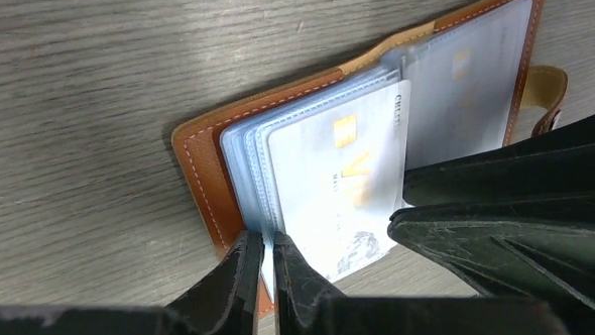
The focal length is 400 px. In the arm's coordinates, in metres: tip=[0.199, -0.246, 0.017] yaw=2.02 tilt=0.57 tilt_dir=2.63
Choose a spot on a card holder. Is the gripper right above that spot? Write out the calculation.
Card holder: pixel (197, 137)
Where the gripper would land: (256, 229)
Error right in the picture ~ -0.021 m
Error up in the picture ~ 0.046 m
Picture right, in the arm's axes = (cos(yaw), sin(yaw)) = (cos(2.02), sin(2.02)) = (-0.434, 0.901)
Picture up, in the arm's axes = (-sin(yaw), cos(yaw)) = (-0.901, -0.434)
Move = error right * picture right + error up * picture up = -0.021 * (-0.434, 0.901) + 0.046 * (-0.901, -0.434) = (-0.032, -0.039) m
Target = tip + move = (0.199, -0.246) + (-0.032, -0.039) = (0.167, -0.285) m
Distance to move = sqrt((-0.032)**2 + (-0.039)**2) = 0.050 m
Lined up (within 0.02 m)? 0.050 >= 0.02, so no
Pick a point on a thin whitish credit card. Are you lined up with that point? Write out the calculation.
Thin whitish credit card: pixel (338, 158)
Where the gripper would land: (256, 229)
Error right in the picture ~ 0.026 m
Error up in the picture ~ 0.031 m
Picture right, in the arm's axes = (cos(yaw), sin(yaw)) = (cos(2.02), sin(2.02)) = (-0.434, 0.901)
Picture up, in the arm's axes = (-sin(yaw), cos(yaw)) = (-0.901, -0.434)
Move = error right * picture right + error up * picture up = 0.026 * (-0.434, 0.901) + 0.031 * (-0.901, -0.434) = (-0.039, 0.010) m
Target = tip + move = (0.199, -0.246) + (-0.039, 0.010) = (0.160, -0.236) m
Distance to move = sqrt((-0.039)**2 + 0.010**2) = 0.040 m
Lined up (within 0.02 m)? 0.040 >= 0.02, so no
